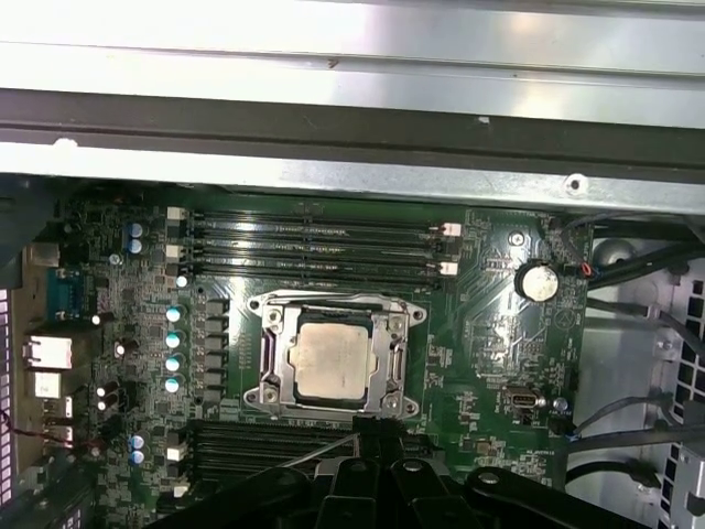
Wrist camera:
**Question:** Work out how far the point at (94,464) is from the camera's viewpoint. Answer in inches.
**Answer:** Roughly 10.5 inches from the viewpoint.

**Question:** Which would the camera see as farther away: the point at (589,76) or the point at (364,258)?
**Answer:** The point at (364,258) is further away.

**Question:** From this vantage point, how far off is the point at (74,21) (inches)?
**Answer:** Close to 3.8 inches.

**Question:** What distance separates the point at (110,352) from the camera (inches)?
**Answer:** About 10.2 inches from the camera.

